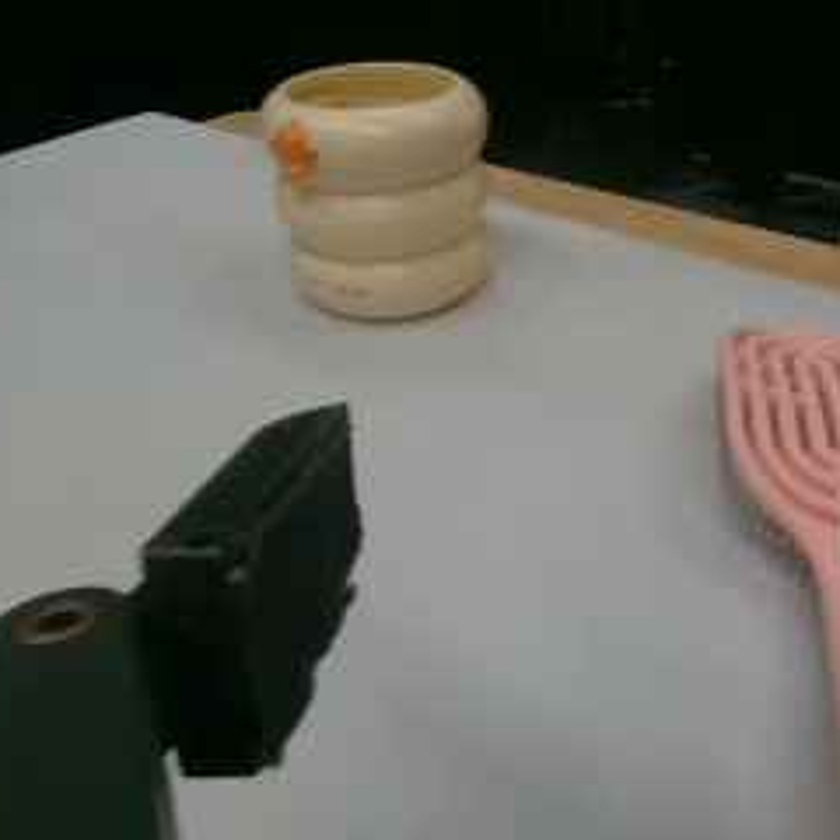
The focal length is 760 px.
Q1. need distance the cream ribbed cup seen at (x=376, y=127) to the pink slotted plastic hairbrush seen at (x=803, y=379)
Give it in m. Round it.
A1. 0.20

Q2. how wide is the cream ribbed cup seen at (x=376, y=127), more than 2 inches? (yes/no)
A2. yes

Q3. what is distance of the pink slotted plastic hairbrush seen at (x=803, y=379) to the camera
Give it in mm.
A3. 275

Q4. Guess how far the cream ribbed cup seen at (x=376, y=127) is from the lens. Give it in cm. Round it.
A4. 31

